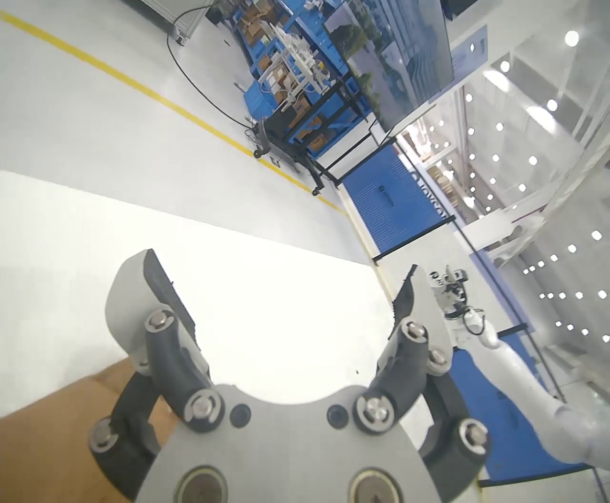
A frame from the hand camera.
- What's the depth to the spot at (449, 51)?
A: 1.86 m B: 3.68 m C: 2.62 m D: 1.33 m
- A
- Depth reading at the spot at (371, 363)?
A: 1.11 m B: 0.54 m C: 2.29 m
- B
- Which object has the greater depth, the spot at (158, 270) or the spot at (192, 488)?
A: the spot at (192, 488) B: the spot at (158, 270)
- B
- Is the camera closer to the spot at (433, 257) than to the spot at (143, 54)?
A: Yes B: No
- B
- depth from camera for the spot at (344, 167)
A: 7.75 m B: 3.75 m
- B
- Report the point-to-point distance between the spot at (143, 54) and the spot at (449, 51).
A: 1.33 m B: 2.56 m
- B
